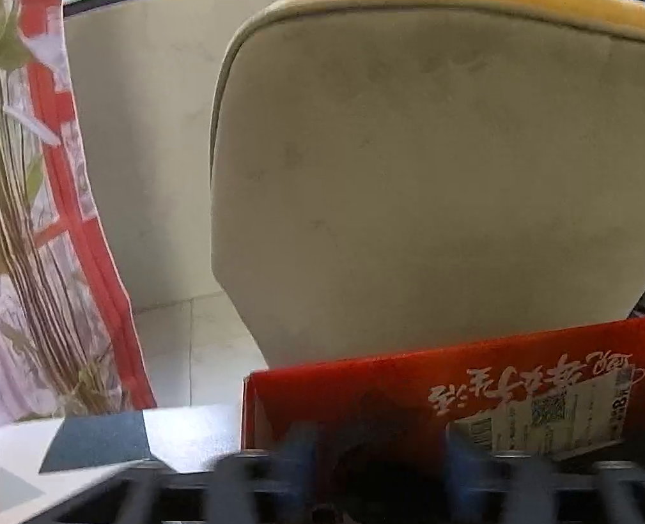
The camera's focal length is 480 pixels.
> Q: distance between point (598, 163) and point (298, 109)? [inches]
That's roughly 7.5 in.
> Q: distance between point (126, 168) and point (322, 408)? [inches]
That's roughly 53.3 in.
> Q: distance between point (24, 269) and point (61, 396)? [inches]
That's roughly 6.5 in.
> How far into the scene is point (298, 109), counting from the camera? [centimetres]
24.7 cm from the camera.
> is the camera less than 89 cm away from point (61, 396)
Yes.
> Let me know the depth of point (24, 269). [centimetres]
Close to 48.1 cm.
